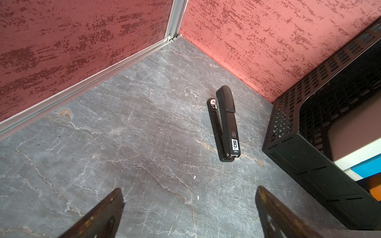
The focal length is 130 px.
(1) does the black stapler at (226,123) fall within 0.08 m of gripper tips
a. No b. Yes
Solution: a
